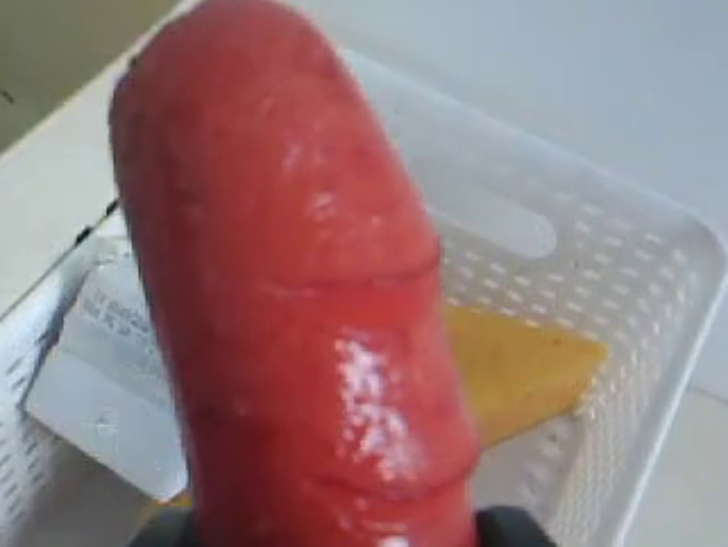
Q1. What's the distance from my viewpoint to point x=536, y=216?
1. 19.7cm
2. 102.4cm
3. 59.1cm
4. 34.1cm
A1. 4. 34.1cm

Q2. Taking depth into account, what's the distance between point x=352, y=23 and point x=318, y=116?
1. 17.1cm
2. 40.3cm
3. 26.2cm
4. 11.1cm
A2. 3. 26.2cm

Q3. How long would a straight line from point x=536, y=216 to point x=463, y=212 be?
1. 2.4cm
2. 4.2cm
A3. 1. 2.4cm

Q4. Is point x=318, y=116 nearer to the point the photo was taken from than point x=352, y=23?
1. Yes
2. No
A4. 1. Yes

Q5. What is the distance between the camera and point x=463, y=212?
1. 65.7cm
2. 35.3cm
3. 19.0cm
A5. 2. 35.3cm

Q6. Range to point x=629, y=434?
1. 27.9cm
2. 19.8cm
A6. 1. 27.9cm

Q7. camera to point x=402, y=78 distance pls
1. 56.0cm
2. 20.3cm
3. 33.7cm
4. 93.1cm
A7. 3. 33.7cm

